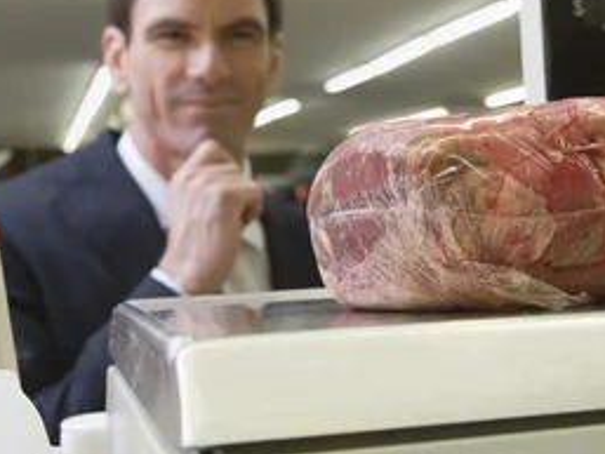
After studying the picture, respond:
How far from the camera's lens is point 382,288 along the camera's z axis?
520 mm

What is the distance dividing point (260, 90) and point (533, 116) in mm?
972

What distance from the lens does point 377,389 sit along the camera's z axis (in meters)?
0.40

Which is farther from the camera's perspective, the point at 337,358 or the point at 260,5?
the point at 260,5

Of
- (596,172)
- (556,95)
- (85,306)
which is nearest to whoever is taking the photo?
(596,172)

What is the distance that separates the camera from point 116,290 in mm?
1312

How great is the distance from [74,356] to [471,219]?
917 millimetres

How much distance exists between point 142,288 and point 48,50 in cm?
791

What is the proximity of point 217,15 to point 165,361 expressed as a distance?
3.24ft

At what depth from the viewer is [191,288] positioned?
1068mm

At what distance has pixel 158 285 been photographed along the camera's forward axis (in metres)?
1.06

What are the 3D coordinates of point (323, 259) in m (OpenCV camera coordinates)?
(0.01, 0.02, 0.57)

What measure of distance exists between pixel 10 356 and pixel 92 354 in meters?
0.33

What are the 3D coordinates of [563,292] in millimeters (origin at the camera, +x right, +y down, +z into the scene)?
(114, 28, 491)

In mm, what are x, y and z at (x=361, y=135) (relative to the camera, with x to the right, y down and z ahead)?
(28, -44, 536)

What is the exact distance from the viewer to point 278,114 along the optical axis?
1233cm

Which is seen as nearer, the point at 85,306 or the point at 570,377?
the point at 570,377

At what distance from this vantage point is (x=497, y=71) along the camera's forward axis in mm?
9620

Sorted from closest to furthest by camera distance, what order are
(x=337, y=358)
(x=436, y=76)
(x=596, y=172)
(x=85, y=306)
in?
(x=337, y=358) < (x=596, y=172) < (x=85, y=306) < (x=436, y=76)

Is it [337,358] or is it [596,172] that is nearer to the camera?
[337,358]

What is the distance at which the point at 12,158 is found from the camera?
16495 mm

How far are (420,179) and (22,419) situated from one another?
20 centimetres

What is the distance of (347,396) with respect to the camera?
40 centimetres
